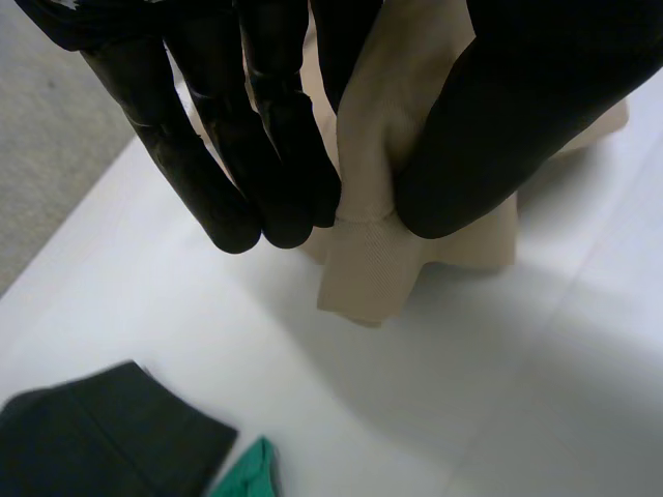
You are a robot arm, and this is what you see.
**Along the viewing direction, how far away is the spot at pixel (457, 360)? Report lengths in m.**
around 0.154 m

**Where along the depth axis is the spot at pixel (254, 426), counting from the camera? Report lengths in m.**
around 0.181 m

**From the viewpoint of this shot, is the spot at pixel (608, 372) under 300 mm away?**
yep

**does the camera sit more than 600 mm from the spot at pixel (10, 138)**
nope

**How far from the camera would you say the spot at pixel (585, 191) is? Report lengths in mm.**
around 165 mm

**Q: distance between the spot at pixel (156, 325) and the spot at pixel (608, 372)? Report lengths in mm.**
around 247 mm

